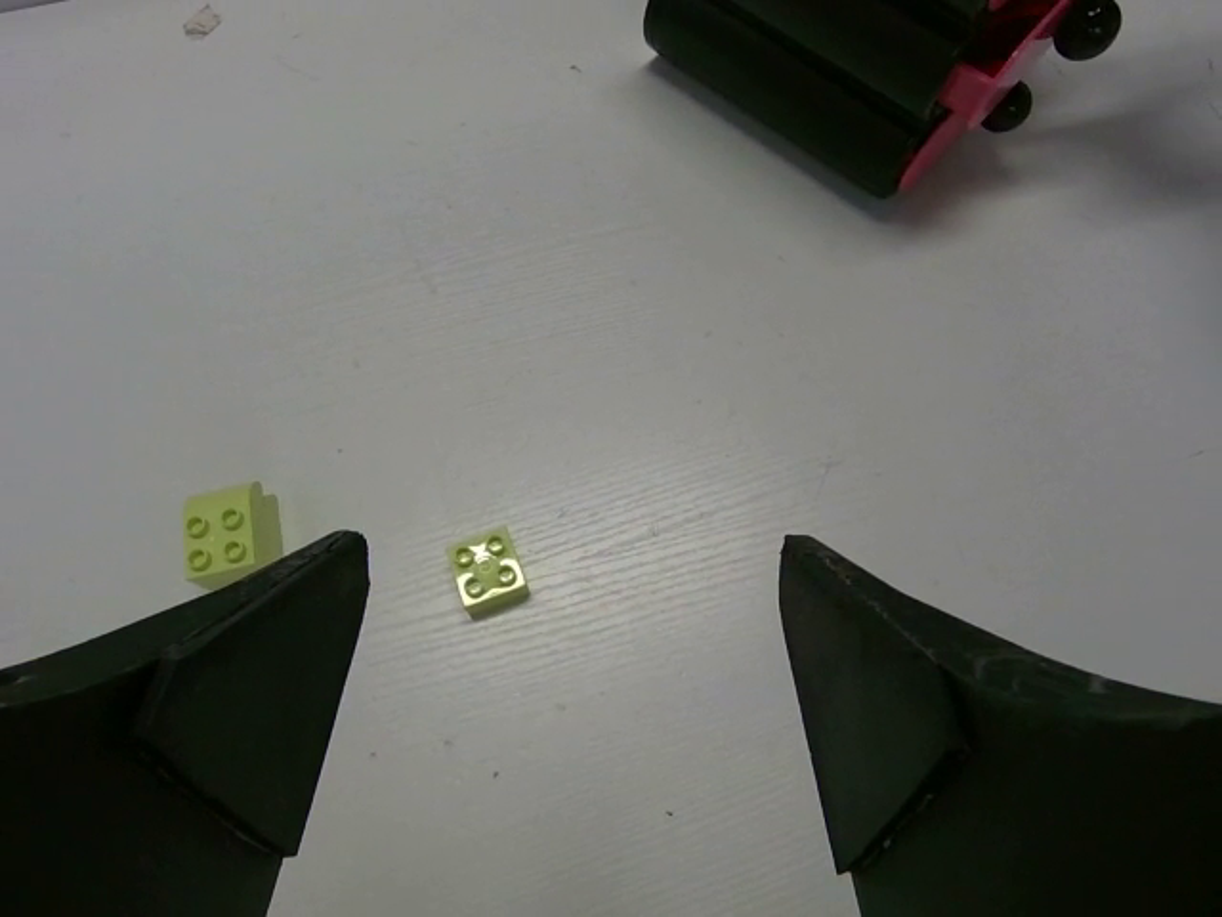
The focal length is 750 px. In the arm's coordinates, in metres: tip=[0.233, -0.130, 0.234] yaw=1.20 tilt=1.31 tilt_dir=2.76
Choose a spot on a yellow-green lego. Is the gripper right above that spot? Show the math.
Yellow-green lego: pixel (231, 526)
Spot straight below the gripper: (569, 696)
Gap right in the picture ≈ -0.157 m
Gap up in the picture ≈ 0.069 m
Picture right, in the arm's axes = (cos(yaw), sin(yaw)) = (cos(1.20), sin(1.20)) = (0.362, 0.932)
Picture up, in the arm's axes = (-sin(yaw), cos(yaw)) = (-0.932, 0.362)
Move = gap right × picture right + gap up × picture up = -0.157 × (0.362, 0.932) + 0.069 × (-0.932, 0.362) = (-0.121, -0.121) m
Goal = tip + move = (0.233, -0.130) + (-0.121, -0.121) = (0.112, -0.251) m
Distance to move = √((-0.121)² + (-0.121)²) = 0.171 m
Lined up (within 0.02 m)? 0.171 ≥ 0.02, so no
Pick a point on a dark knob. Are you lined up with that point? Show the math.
Dark knob: pixel (1012, 109)
Spot straight below the gripper: (569, 696)
Gap right in the picture ≈ 0.258 m
Gap up in the picture ≈ 0.328 m
Picture right, in the arm's axes = (cos(yaw), sin(yaw)) = (cos(1.20), sin(1.20)) = (0.362, 0.932)
Picture up, in the arm's axes = (-sin(yaw), cos(yaw)) = (-0.932, 0.362)
Move = gap right × picture right + gap up × picture up = 0.258 × (0.362, 0.932) + 0.328 × (-0.932, 0.362) = (-0.212, 0.359) m
Goal = tip + move = (0.233, -0.130) + (-0.212, 0.359) = (0.021, 0.229) m
Distance to move = √((-0.212)² + 0.359²) = 0.417 m
Lined up (within 0.02 m)? 0.417 ≥ 0.02, so no
